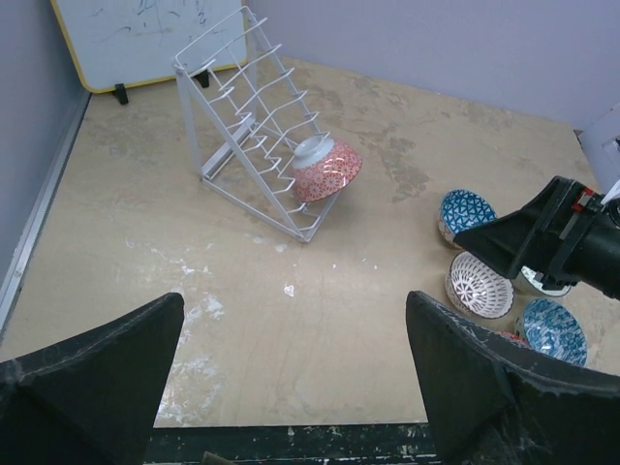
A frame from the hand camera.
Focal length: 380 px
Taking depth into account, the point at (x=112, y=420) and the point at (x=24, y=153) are 55.9 cm apart.
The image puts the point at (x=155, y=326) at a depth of 12.3 cm.
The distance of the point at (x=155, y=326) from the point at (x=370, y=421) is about 45.7 cm.
